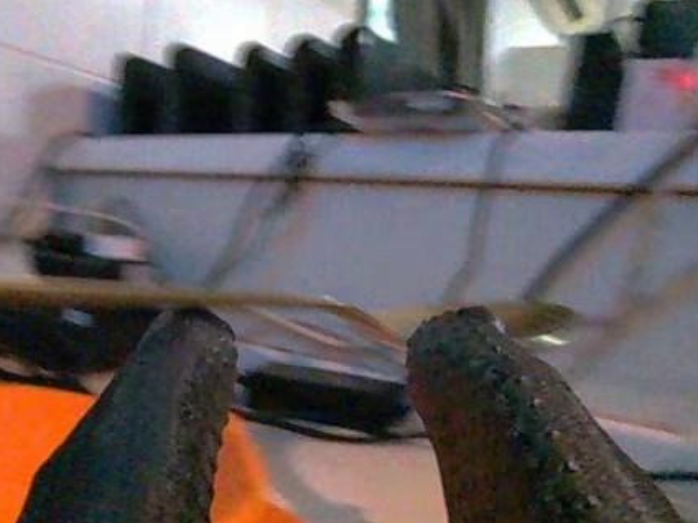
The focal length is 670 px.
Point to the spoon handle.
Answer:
(5, 290)

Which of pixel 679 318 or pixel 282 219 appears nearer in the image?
pixel 679 318

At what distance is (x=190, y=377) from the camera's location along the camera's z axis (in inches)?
3.00

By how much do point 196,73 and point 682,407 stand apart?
57.8 cm

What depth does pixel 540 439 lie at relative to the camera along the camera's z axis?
0.07 m

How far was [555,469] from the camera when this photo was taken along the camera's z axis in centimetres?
6.7

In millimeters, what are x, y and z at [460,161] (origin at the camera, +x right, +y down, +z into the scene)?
(82, -75, 510)

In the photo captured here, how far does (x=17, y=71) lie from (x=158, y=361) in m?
0.78

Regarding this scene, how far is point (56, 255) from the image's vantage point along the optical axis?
1.986 feet

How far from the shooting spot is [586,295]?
0.47 meters

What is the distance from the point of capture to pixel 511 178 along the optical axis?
49.0cm

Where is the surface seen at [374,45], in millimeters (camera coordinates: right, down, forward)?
(23, -205, 634)

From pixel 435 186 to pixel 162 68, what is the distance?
442 mm

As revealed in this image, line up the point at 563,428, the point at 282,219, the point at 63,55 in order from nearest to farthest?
the point at 563,428 → the point at 282,219 → the point at 63,55

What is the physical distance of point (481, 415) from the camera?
0.258ft

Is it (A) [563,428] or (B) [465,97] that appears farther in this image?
(B) [465,97]

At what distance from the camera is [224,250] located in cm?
63.5

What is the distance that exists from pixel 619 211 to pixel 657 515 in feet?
1.37
